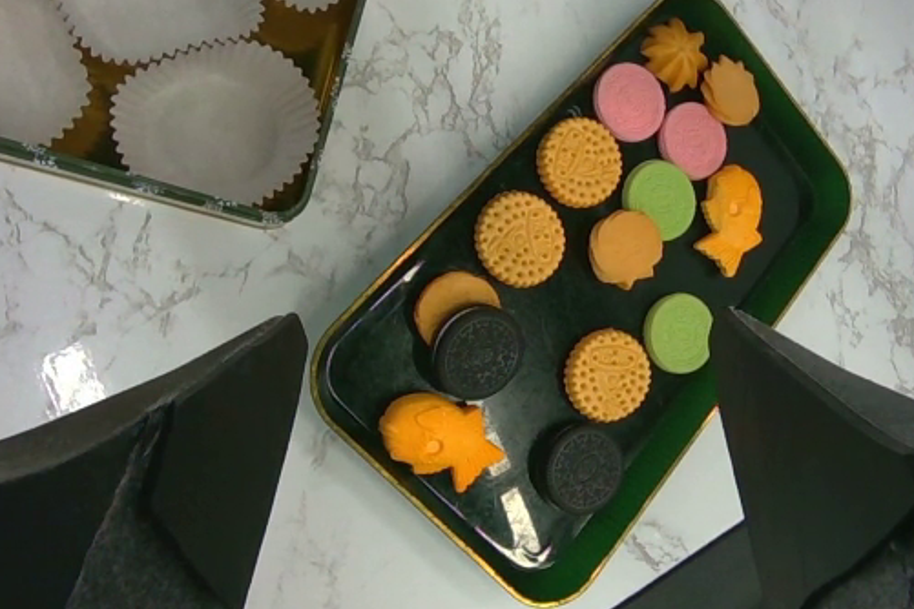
In terms of horizontal position, does the gripper sit left of the tray @ 542,551?
yes
Picture the gripper moving 6.8 centimetres forward the way it points: would its fingertips end up past the round orange cookie @ 519,225?
no
Take the tray @ 542,551 as the reference point: in the frame, is the round orange cookie @ 519,225 up or down from it?
up
